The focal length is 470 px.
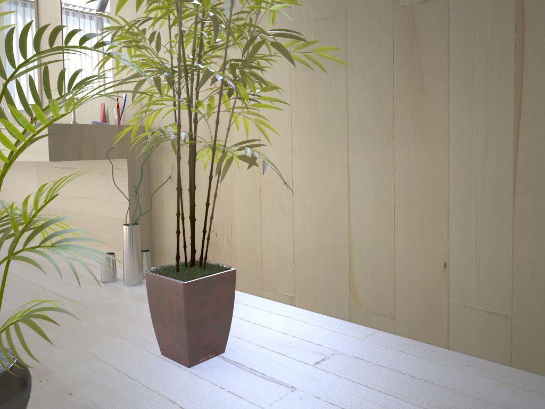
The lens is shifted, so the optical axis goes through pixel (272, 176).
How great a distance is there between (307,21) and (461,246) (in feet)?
3.20

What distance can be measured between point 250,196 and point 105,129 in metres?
0.87

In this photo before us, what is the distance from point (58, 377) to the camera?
4.40ft

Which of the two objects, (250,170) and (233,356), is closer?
(233,356)

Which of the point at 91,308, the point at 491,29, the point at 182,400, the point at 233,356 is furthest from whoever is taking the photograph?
the point at 91,308

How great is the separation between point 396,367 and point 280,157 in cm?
90

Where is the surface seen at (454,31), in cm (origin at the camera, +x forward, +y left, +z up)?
(141, -54, 43)

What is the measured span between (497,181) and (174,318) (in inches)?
39.9

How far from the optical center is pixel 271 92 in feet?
6.32

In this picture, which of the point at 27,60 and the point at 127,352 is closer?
the point at 27,60

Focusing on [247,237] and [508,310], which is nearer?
[508,310]

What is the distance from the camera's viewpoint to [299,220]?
1863mm

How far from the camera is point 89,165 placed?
2747 mm

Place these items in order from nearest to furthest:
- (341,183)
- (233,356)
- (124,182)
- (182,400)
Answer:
(182,400) < (233,356) < (341,183) < (124,182)

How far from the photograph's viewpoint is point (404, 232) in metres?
1.56

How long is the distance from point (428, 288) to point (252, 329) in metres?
0.62

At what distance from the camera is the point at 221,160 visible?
52.8 inches

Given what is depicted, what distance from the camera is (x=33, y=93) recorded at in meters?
1.11

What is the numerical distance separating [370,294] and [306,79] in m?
0.83

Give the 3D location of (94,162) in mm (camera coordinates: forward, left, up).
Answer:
(2707, 1023, 81)

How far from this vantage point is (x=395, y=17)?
1539 mm

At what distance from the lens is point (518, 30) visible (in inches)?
50.9

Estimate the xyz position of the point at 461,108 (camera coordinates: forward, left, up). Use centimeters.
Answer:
(141, -56, 20)
